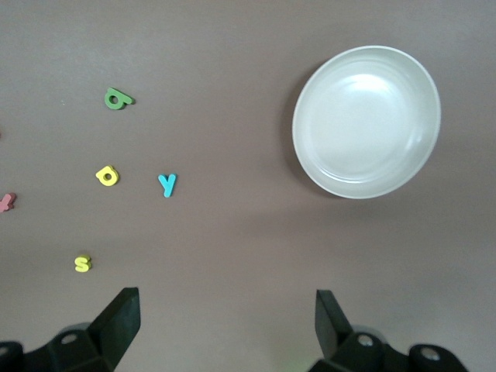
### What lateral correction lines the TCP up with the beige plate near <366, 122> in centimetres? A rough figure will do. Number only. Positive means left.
-17

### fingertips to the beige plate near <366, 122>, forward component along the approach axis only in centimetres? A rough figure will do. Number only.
26

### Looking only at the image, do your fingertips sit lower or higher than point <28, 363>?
higher

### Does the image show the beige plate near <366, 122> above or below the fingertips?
above

